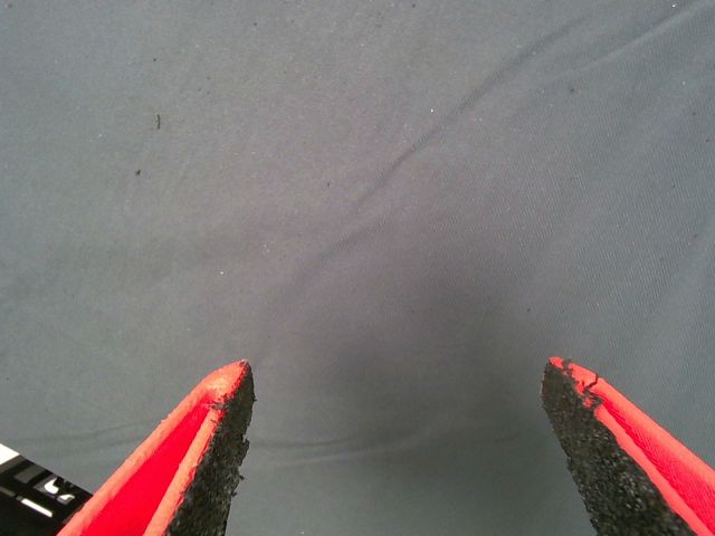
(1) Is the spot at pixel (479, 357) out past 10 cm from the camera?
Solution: yes
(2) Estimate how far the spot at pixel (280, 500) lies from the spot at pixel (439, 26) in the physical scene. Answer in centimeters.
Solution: About 22.7 cm apart.
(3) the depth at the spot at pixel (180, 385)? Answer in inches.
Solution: Roughly 8.0 in from the viewpoint.
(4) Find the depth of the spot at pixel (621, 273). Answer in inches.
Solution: That's 7.3 in.
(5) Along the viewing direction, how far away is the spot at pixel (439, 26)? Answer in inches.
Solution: 6.8 in, roughly.
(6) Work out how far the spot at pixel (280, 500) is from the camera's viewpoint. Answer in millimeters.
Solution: Roughly 212 mm.
